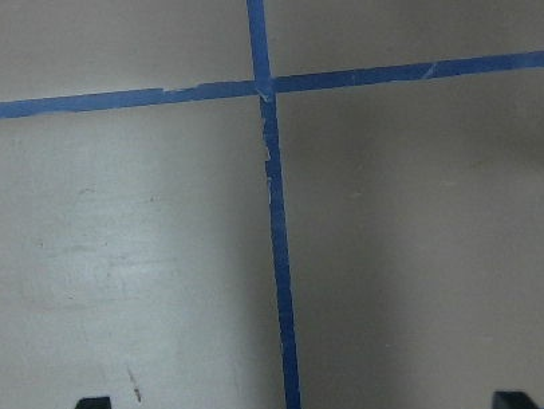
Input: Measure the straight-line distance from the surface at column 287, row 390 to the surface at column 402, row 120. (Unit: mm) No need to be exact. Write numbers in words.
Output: one hundred ninety-five millimetres
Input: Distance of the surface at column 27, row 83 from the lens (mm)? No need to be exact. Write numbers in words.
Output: three hundred seventy-seven millimetres
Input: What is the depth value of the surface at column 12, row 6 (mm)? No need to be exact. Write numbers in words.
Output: three hundred sixty-eight millimetres
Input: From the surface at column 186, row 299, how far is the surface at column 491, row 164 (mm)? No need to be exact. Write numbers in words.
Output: two hundred fifteen millimetres
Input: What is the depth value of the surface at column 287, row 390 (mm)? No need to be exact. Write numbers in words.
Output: four hundred twenty-three millimetres
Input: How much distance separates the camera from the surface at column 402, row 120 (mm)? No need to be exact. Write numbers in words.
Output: three hundred ninety-five millimetres
